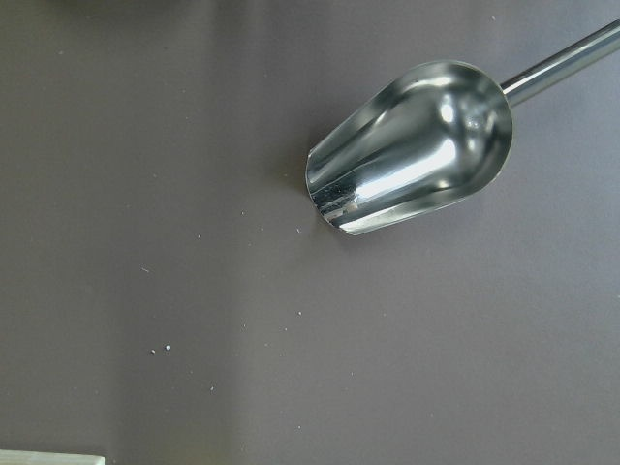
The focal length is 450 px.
The camera is separated from the metal scoop near x=411, y=146 by thirteen inches.
In camera coordinates, the point at x=427, y=40 has a depth of fourteen inches.
From the viewpoint of this photo, the point at x=76, y=313 is thirteen inches away.
The camera sees the point at x=346, y=428 at a depth of fourteen inches.
Along the camera's viewing axis, the point at x=71, y=306 is thirteen inches out.
